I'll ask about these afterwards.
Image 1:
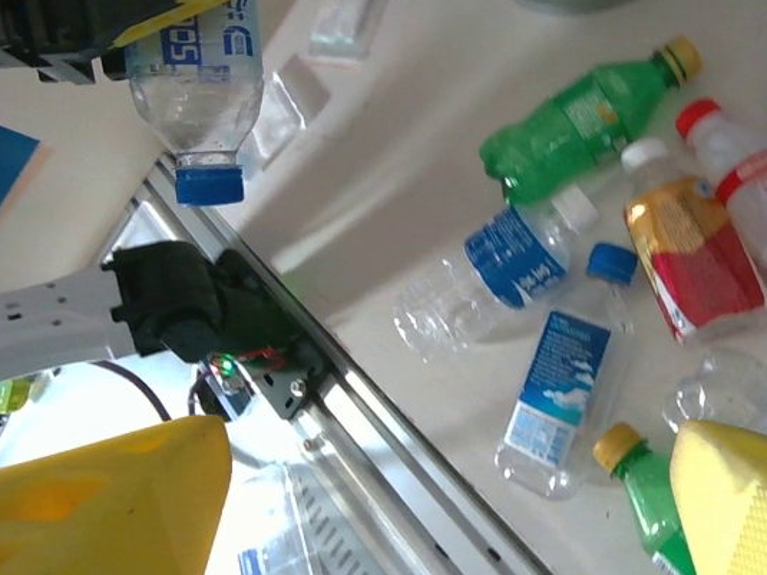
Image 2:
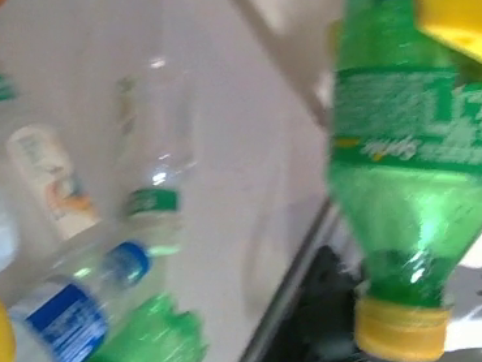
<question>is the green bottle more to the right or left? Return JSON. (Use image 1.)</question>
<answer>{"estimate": "right"}</answer>
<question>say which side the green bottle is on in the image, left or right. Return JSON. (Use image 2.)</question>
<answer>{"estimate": "right"}</answer>
